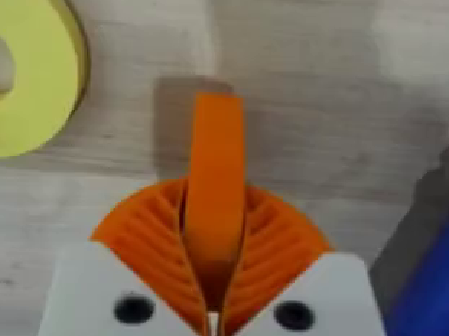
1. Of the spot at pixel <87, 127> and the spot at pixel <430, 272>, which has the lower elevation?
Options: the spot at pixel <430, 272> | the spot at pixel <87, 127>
the spot at pixel <87, 127>
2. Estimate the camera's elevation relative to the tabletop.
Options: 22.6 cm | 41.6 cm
22.6 cm
